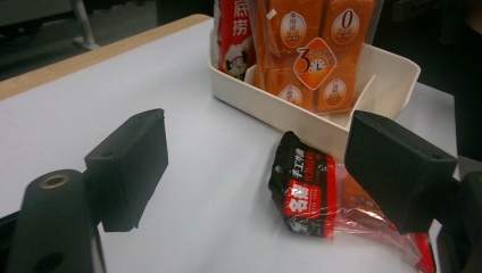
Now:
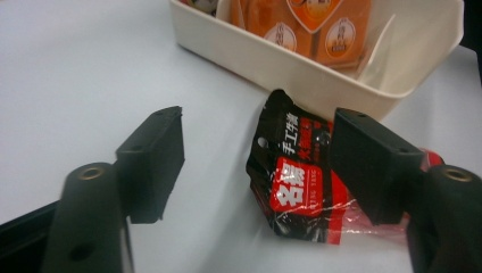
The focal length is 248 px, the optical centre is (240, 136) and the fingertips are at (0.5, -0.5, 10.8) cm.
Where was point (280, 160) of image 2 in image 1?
[291, 182]
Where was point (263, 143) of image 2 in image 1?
[279, 170]
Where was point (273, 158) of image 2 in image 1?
[286, 180]
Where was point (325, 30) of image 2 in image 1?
[323, 87]
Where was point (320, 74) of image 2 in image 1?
[317, 121]
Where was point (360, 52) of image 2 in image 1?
[351, 101]
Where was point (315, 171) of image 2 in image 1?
[316, 189]
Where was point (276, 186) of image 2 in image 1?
[288, 199]
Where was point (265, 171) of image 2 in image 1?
[280, 188]
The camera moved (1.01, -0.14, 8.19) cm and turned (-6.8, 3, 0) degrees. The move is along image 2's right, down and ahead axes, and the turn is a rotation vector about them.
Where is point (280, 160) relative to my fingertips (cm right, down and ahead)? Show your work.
Match in image 1: (291, 182)
Lens distortion: small
Corrected for the turn = (291, 182) rotated by (6.8, -3, 0) degrees = (277, 152)
Parallax in y = 152 - 160 = -8 px, too small to triangulate
Estimated depth ≈ 17.5 cm
Right of the camera = (x - centre x) * depth / focal length = (280 - 240) * 17.5 / 248 = 2.8 cm
Down from the camera = (y - centre y) * depth / focal length = (160 - 136) * 17.5 / 248 = 1.7 cm
Offset = (right, down, depth) - fingertips = (2.8, 1.7, 17.5) - (0.5, -0.5, 10.8) = (2.3, 2.2, 6.7) cm
Between the fingers? no
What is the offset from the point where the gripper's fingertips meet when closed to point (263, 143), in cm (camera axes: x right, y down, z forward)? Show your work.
Match in image 1: (279, 170)
Lens distortion: small
Corrected for the turn = (279, 170) rotated by (6.8, -3, 0) degrees = (265, 140)
Parallax in y = 140 - 143 = -3 px, too small to triangulate
Estimated depth ≈ 17.7 cm
Right of the camera = (x - centre x) * depth / focal length = (263 - 240) * 17.7 / 248 = 1.6 cm
Down from the camera = (y - centre y) * depth / focal length = (143 - 136) * 17.7 / 248 = 0.5 cm
Offset = (right, down, depth) - fingertips = (1.6, 0.5, 17.7) - (0.5, -0.5, 10.8) = (1.1, 1.0, 6.9) cm
Between the fingers? no
